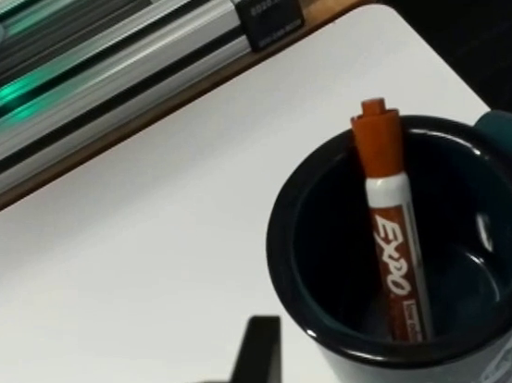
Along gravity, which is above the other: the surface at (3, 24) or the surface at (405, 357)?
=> The surface at (405, 357)
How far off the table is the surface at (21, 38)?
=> 3.7cm
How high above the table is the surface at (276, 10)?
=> 2.2cm
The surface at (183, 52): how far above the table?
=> 2.6cm
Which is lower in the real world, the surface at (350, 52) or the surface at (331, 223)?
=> The surface at (350, 52)
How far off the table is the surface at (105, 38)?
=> 3.7cm
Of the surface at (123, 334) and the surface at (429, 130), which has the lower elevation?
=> The surface at (123, 334)
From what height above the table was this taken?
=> 30.7cm
